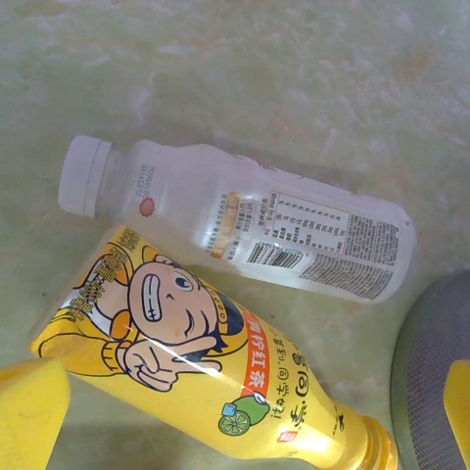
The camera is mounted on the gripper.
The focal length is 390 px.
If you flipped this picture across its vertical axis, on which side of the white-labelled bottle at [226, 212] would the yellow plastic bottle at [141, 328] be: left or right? Right
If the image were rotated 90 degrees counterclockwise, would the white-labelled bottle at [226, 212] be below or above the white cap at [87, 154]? Above
